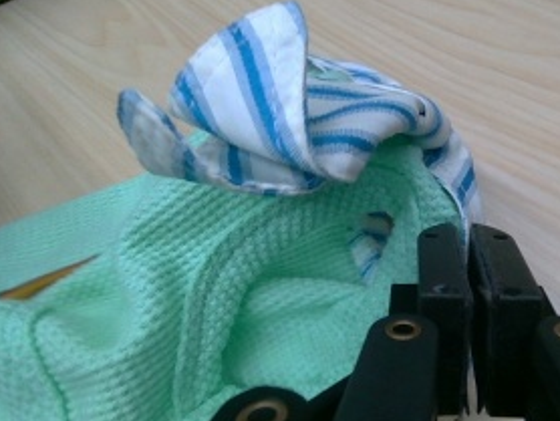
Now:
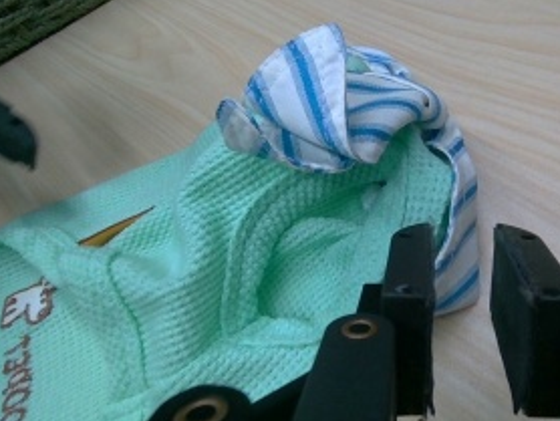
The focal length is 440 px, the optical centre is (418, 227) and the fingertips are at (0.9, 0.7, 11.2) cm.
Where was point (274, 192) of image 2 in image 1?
[239, 235]
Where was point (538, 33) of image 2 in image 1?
[554, 67]
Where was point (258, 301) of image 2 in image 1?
[223, 367]
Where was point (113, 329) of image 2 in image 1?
[31, 405]
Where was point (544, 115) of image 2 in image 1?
out of view
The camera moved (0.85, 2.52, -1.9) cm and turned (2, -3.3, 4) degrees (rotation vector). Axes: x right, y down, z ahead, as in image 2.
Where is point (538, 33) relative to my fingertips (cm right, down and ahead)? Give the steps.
Match in image 1: (554, 67)
Lens distortion: small
Without the rotation = (554, 67) rotated by (-2, 3.3, -4) degrees = (569, 71)
Parallax in y = 71 - 33 = 38 px
Pixels from centre = 71 - 227 = -156 px
Depth = (focal length × move down - pixels from centre × move ahead) / parallax = (440 × 2.52 - (-156) × (-1.9)) / 38 = (1108.8 - 296.4) / 38 = 812.4 / 38 = 21.4 cm
Right of the camera = (x - centre x) × depth / focal length = (538 - 418) × 21.4 / 440 = 5.8 cm
Down from the camera = (y - centre y) × depth / focal length = (33 - 227) × 21.4 / 440 = -9.4 cm
Offset = (right, down, depth) - fingertips = (5.8, -9.4, 21.4) - (0.9, 0.7, 11.2) = (4.9, -10.1, 10.2) cm
Is that point where the fingertips would close? no
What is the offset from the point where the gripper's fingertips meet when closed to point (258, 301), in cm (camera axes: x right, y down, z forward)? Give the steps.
Match in image 1: (223, 367)
Lens distortion: small
Without the rotation = (223, 367) rotated by (-2, 3.3, -4) degrees = (261, 393)
Parallax in y = 393 - 301 = 92 px
Pixels from centre = 393 - 227 = 166 px
Depth = (focal length × move down - pixels from centre × move ahead) / parallax = (440 × 2.52 - 166 × (-1.9)) / 92 = (1108.8 - (-315.4)) / 92 = 1424.2 / 92 = 15.5 cm
Right of the camera = (x - centre x) × depth / focal length = (258 - 418) × 15.5 / 440 = -5.6 cm
Down from the camera = (y - centre y) × depth / focal length = (301 - 227) × 15.5 / 440 = 2.6 cm
Offset = (right, down, depth) - fingertips = (-5.6, 2.6, 15.5) - (0.9, 0.7, 11.2) = (-6.5, 1.9, 4.3) cm
Is that point where the fingertips would close? no
